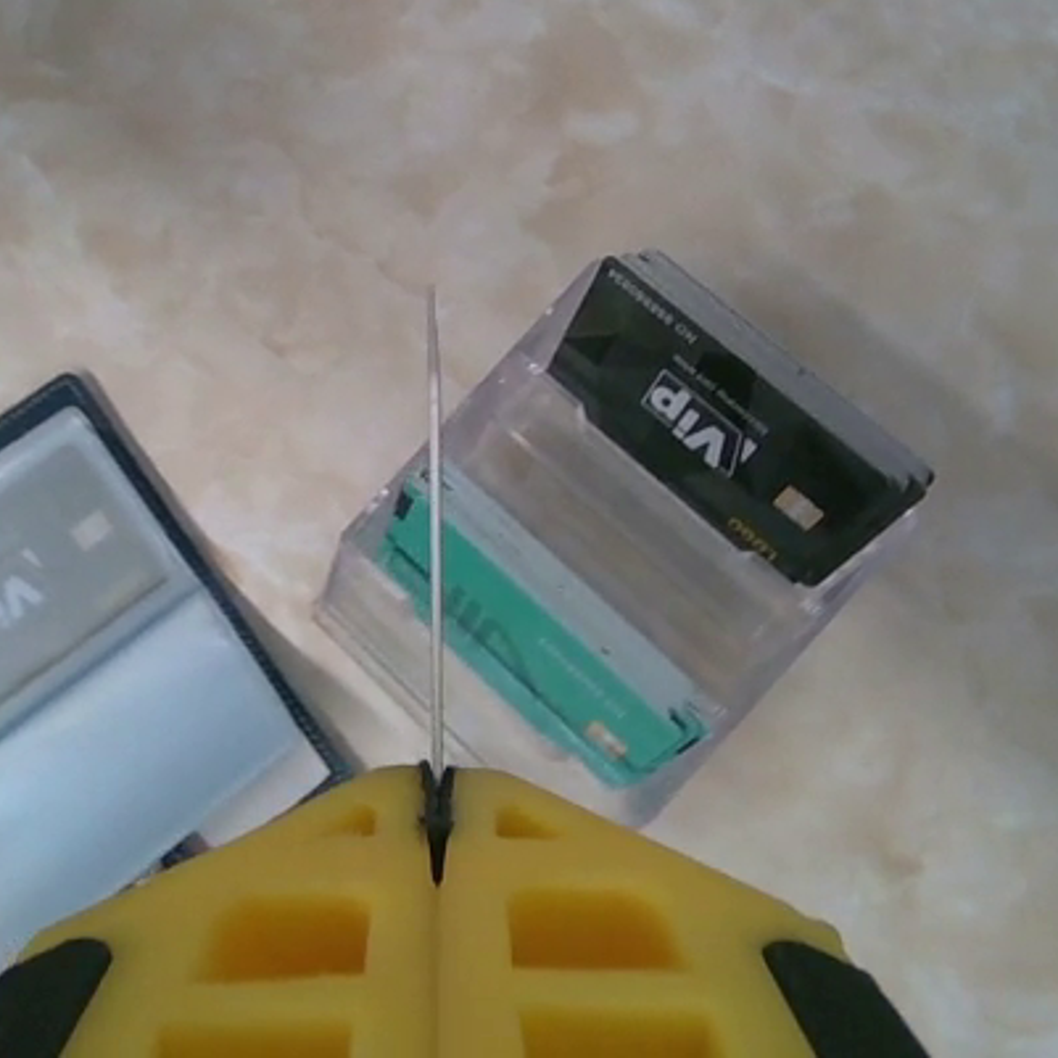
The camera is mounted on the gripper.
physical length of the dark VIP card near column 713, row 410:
9.0 cm
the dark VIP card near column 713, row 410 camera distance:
25.4 cm
